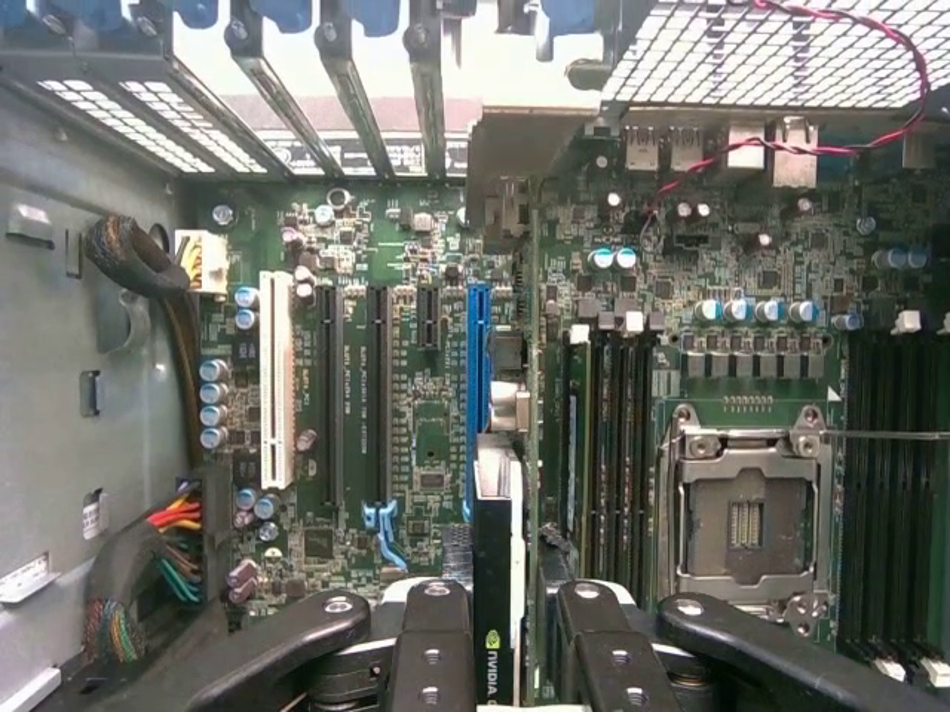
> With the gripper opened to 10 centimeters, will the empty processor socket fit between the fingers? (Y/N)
Y.
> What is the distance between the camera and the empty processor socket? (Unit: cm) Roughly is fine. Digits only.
25
